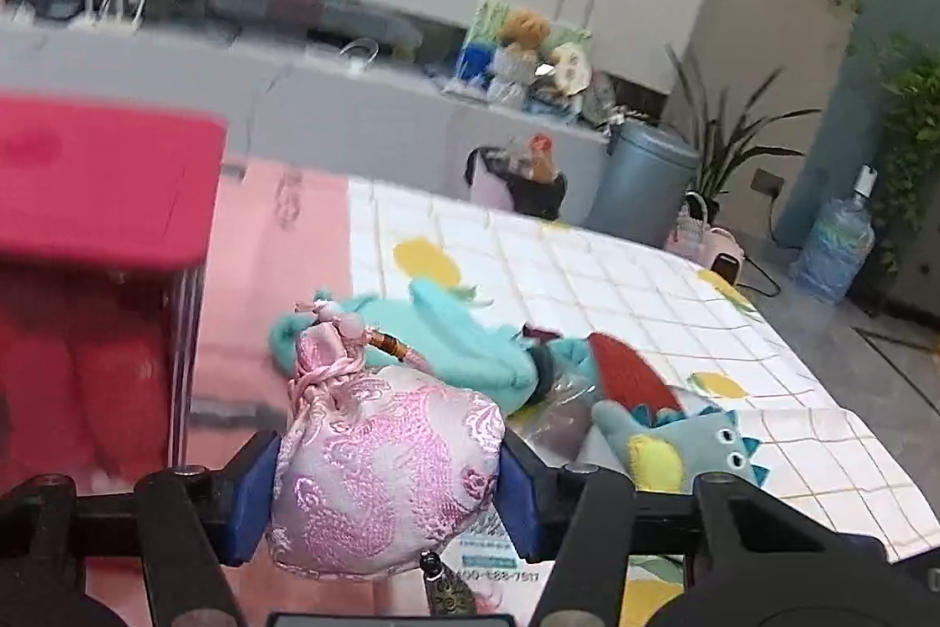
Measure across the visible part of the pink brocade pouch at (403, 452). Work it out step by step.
True size ≈ 4.7 cm
Edge pixels: (285, 434), (496, 467)
Size in pixels = √((496 − 285)² + (467 − 434)²) = 214 px
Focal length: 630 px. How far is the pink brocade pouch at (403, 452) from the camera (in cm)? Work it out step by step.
Depth = focal length × true size ÷ size in pixels = 630 × 4.7 ÷ 214 = 13.8 cm
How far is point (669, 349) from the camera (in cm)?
42.3
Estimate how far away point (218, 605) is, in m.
0.06
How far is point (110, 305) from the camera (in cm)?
14.1
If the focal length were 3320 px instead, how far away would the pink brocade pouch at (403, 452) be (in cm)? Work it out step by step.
Depth = focal length × true size ÷ size in pixels = 3320 × 4.7 ÷ 214 = 72.9 cm
